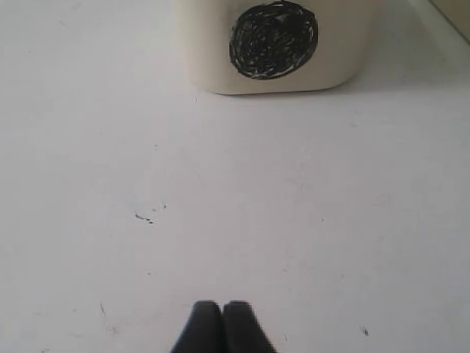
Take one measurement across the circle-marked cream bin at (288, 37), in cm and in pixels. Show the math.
Physical size ≈ 15.1 cm
Edge pixels: (180, 37), (368, 37)
Size in the image = 368 - 180 = 188 px
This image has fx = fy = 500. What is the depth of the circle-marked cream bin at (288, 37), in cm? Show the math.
Depth = focal length · physical size / size in the image = 500 · 15.1 / 188 = 40.2 cm
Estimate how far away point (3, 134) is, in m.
0.401
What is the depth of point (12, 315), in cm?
27.2
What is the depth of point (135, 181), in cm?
35.2
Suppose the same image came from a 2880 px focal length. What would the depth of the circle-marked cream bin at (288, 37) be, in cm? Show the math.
Depth = focal length · physical size / size in the image = 2880 · 15.1 / 188 = 231.3 cm
